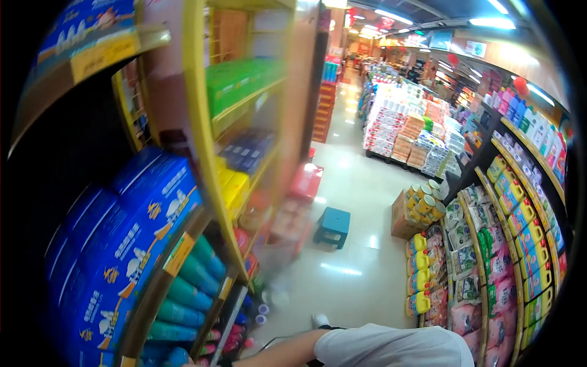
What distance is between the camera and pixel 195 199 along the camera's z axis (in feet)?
1.126

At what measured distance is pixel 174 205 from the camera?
28.2cm

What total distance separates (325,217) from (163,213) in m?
1.327

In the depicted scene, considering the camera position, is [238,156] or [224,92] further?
[238,156]

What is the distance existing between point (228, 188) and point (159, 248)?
0.281 meters

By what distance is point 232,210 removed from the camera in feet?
1.657

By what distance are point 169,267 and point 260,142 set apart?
570mm

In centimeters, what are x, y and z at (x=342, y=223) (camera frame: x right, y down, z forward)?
(40.4, 33.1, 150.0)

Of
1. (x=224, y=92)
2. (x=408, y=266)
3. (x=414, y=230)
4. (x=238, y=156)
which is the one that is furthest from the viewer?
(x=414, y=230)

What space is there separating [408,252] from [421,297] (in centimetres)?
54.7

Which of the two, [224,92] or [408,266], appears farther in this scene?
[408,266]

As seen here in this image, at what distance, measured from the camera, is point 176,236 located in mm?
292

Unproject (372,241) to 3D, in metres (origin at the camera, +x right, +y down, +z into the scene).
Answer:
(0.793, 0.583, 1.707)

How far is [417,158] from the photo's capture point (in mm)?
2487

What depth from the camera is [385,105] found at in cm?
215.7

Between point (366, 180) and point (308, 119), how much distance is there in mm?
1294

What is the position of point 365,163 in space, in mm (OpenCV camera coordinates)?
(981, -282, 2414)

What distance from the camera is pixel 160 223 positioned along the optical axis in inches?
9.89

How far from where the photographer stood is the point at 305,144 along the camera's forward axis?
1.312m

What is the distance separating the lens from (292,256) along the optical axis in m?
1.222

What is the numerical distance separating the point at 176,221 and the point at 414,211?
6.121 feet

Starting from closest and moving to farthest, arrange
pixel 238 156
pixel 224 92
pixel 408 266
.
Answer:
pixel 224 92, pixel 238 156, pixel 408 266
